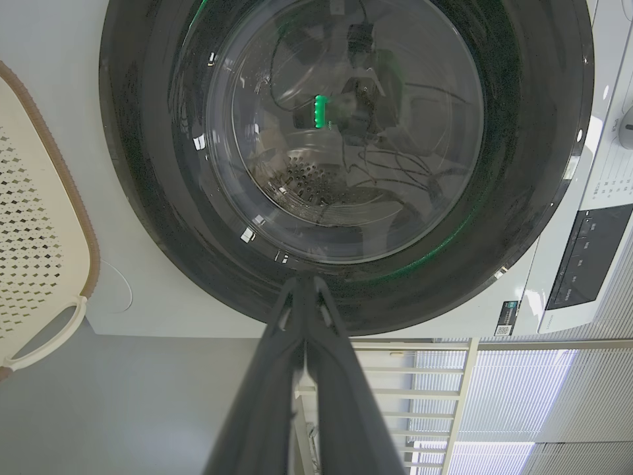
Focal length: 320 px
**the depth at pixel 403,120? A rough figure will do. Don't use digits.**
thirty-three centimetres

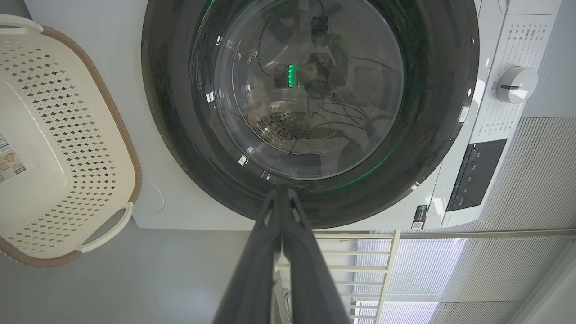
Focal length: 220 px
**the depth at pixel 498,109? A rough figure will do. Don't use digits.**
thirty centimetres

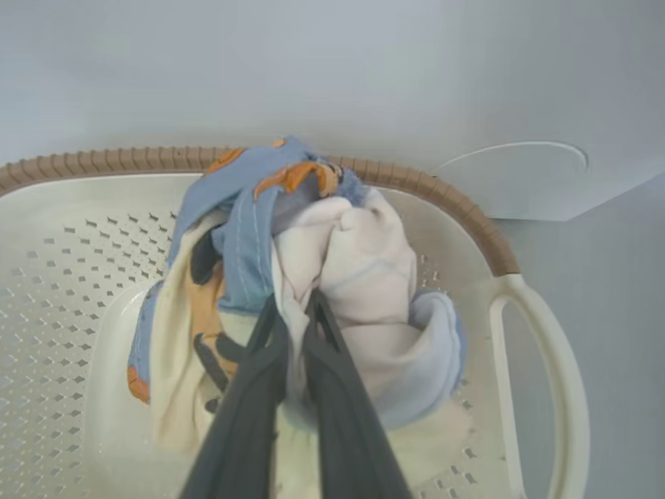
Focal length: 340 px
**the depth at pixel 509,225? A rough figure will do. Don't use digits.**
twenty-nine centimetres

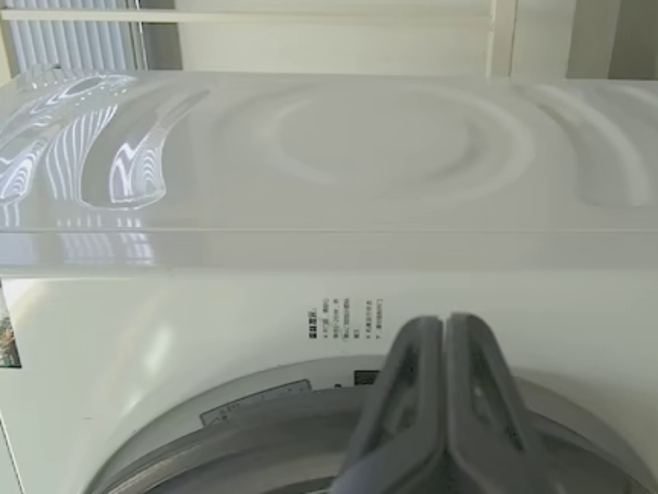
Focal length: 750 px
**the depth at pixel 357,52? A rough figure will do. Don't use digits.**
one hundred seventeen centimetres

